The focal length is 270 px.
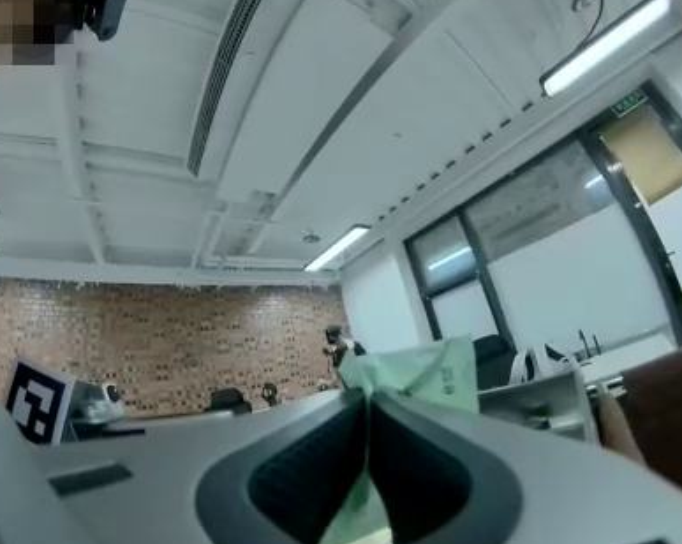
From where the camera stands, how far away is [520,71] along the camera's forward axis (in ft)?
5.21

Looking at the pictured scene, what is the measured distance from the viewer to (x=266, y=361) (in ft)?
11.99

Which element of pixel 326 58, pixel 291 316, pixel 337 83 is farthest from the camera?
pixel 291 316

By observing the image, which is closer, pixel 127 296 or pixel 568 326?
pixel 568 326

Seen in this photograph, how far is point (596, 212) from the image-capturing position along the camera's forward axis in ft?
6.01

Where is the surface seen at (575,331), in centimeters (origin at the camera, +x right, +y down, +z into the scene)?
(224.2, 61.8, 199.2)

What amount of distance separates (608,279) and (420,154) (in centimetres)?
221.7

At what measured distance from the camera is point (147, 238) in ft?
9.14

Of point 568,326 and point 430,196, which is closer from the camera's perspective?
point 568,326

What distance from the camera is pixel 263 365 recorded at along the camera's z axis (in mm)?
3608

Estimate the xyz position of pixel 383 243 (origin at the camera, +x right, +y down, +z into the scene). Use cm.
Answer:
(58.1, -38.8, 361.4)

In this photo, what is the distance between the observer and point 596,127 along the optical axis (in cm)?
171.3

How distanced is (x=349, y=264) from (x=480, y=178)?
2.29m

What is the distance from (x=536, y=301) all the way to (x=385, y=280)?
74.85 inches

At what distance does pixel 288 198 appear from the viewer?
239.3 centimetres

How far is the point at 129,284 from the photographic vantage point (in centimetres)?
292.3

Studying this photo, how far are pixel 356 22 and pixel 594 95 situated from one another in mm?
2405

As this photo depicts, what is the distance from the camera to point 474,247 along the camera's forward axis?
2.86 metres

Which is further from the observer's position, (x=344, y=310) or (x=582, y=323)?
(x=344, y=310)

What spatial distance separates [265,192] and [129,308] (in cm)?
223.1

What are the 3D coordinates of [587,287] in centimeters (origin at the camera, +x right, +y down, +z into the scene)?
(231.5, 18.3, 191.2)

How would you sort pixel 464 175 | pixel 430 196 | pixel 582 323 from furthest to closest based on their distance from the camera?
pixel 430 196 > pixel 464 175 > pixel 582 323

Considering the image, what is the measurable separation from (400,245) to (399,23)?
2.66 metres
